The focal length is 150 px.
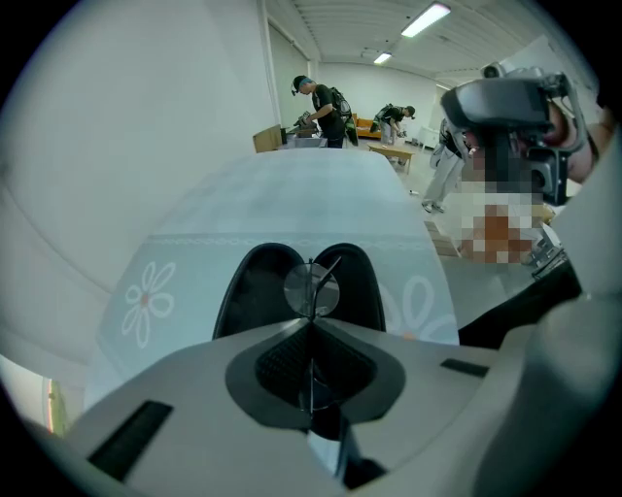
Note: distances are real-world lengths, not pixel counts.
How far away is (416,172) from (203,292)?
333.4 cm

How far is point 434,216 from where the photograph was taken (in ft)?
4.639

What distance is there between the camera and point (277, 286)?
151 mm

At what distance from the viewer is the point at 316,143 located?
4.480ft

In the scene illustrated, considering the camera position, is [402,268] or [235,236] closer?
[402,268]

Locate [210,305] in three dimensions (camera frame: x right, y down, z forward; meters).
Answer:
(-0.121, 0.072, 0.150)

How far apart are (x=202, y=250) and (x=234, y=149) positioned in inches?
36.73

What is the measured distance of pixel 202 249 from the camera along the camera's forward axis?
205mm

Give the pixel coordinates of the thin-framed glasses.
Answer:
[313, 289]

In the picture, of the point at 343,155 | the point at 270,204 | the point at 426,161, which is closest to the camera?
the point at 270,204

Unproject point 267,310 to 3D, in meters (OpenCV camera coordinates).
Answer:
(-0.043, 0.065, 0.139)

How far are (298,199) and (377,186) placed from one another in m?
0.168

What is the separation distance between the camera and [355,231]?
0.205 meters

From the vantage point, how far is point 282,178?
0.329m

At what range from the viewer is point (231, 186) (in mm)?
330

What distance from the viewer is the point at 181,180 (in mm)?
493

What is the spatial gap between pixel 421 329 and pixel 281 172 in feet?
1.342

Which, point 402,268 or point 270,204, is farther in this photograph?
point 270,204
